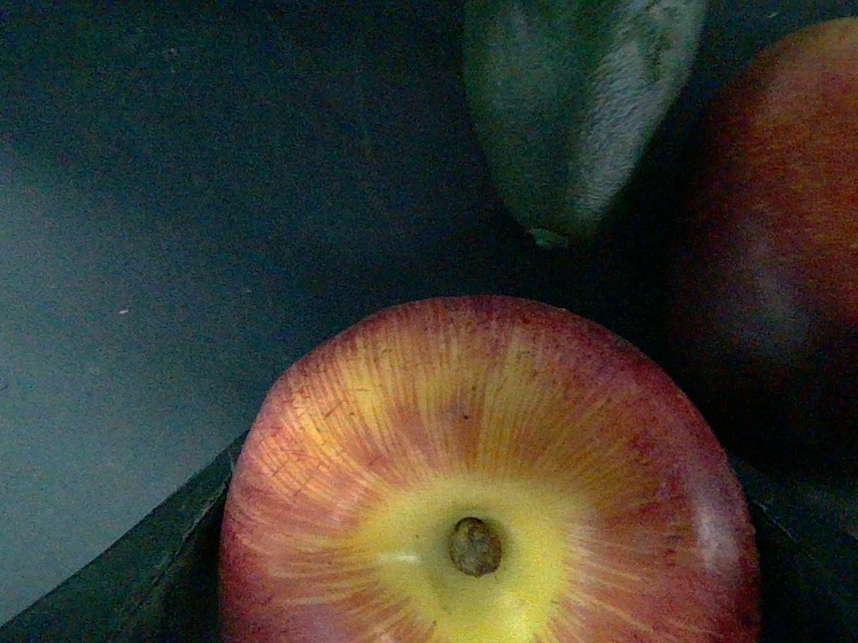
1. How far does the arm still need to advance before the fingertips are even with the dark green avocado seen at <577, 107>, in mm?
Something like 28 mm.
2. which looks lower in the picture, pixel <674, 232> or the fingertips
The fingertips are lower in the picture.
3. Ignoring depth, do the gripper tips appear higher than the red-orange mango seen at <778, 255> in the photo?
No.
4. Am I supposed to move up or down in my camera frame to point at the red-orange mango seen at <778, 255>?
Should be up.
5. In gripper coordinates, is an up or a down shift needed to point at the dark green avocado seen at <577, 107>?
It's up.
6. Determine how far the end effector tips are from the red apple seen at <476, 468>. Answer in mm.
It's 37 mm.
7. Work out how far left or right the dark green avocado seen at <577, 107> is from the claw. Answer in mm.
Something like 19 mm to the right.
